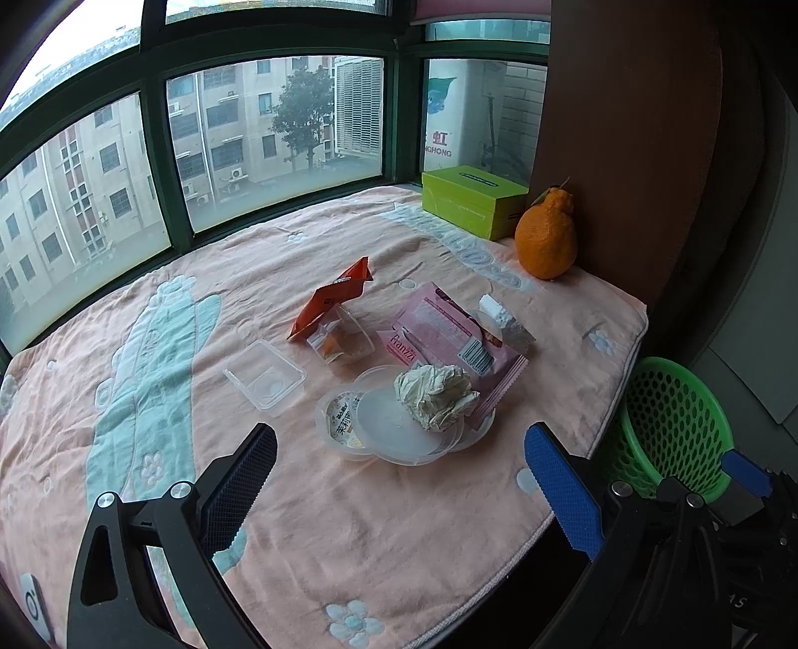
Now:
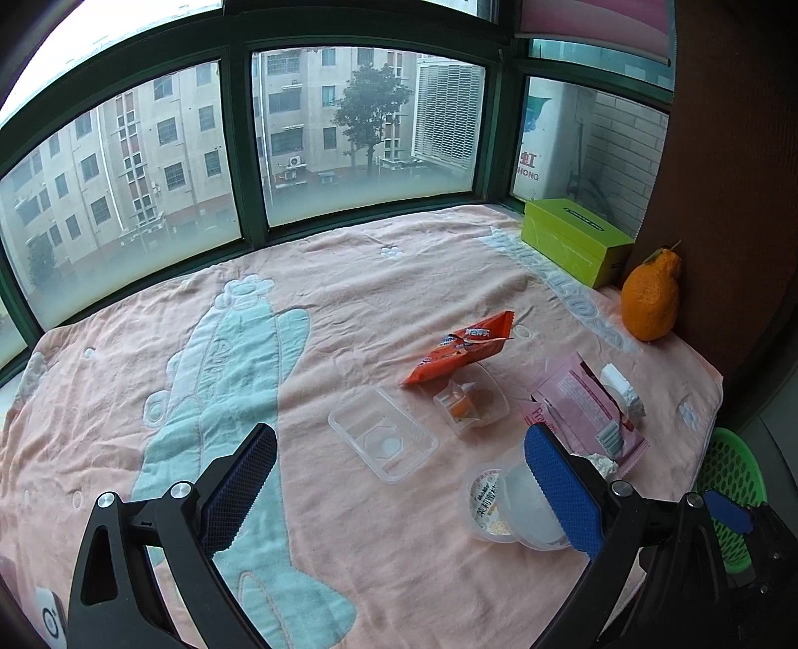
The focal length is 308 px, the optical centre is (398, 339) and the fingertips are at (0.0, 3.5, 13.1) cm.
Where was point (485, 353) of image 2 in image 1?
[343, 294]
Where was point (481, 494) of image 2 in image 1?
[340, 414]
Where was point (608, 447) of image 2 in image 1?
[474, 364]
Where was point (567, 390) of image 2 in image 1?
[422, 315]
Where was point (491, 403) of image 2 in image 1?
[363, 342]
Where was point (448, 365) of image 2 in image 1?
[314, 311]
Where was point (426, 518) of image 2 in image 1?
[302, 446]
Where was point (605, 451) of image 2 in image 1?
[470, 368]
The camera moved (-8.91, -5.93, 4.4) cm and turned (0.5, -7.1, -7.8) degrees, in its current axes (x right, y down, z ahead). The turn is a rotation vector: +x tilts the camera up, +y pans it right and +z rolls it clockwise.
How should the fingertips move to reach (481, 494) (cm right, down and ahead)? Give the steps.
In image 1: (340, 414)
Lens distortion: too large to triangulate
Estimated depth ~ 20.5 cm
Right of the camera ~ 6.3 cm
Down from the camera ~ 11.7 cm
From the fingertips = (right, down, depth) - fingertips = (6.3, 11.7, 20.5) - (0.0, 3.5, 13.1) = (6.3, 8.2, 7.4) cm
Is that point where the fingertips would close? no
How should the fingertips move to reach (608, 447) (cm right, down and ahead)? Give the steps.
In image 1: (474, 364)
Lens distortion: too large to triangulate
Estimated depth ~ 21.0 cm
Right of the camera ~ 18.3 cm
Down from the camera ~ 9.4 cm
From the fingertips = (right, down, depth) - fingertips = (18.3, 9.4, 21.0) - (0.0, 3.5, 13.1) = (18.3, 5.9, 7.9) cm
Is that point where the fingertips would close? no
